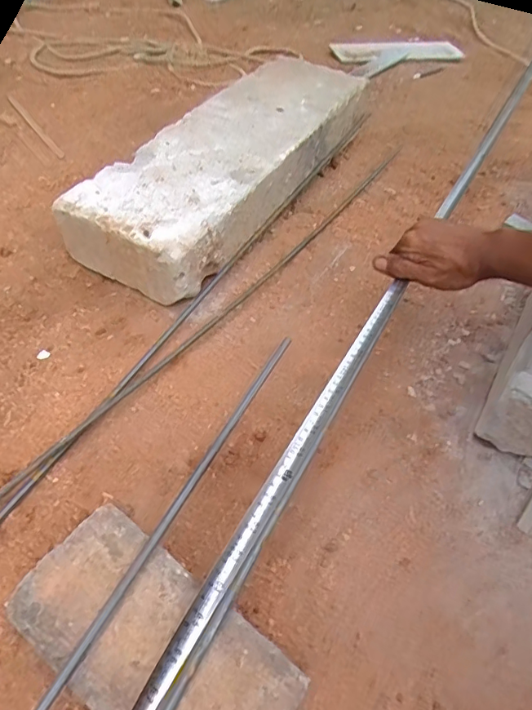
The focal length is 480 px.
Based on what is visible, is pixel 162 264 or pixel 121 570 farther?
pixel 162 264

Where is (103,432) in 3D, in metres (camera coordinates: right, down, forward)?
(-0.177, 0.085, 0.525)

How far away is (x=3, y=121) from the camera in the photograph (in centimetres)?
97.9

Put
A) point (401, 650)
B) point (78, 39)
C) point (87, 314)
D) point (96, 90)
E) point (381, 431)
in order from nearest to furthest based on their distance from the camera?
point (401, 650)
point (381, 431)
point (87, 314)
point (96, 90)
point (78, 39)

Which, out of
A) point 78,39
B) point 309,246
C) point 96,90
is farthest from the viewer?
point 78,39

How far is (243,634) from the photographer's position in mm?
350

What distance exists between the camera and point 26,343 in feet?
1.96

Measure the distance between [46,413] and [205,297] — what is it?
0.25 m

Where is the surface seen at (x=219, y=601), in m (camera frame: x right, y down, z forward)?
(-0.034, 0.178, 0.351)

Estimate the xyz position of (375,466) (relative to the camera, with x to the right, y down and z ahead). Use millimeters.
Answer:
(119, 121, 525)

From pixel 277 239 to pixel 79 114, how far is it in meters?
0.57

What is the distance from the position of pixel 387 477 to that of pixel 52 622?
336 millimetres

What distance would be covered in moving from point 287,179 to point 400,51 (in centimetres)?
75.8

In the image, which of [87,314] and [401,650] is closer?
[401,650]

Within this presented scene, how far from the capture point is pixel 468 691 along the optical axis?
1.337 feet

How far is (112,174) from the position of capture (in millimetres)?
660

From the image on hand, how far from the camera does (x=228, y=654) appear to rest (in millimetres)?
341

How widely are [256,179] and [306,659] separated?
21.99 inches

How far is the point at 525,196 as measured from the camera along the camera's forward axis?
0.89 meters

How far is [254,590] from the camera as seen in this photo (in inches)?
17.56

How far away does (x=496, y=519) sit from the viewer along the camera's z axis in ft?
1.65

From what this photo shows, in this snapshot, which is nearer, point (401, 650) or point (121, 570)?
point (121, 570)

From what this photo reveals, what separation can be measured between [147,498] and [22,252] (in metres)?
0.42
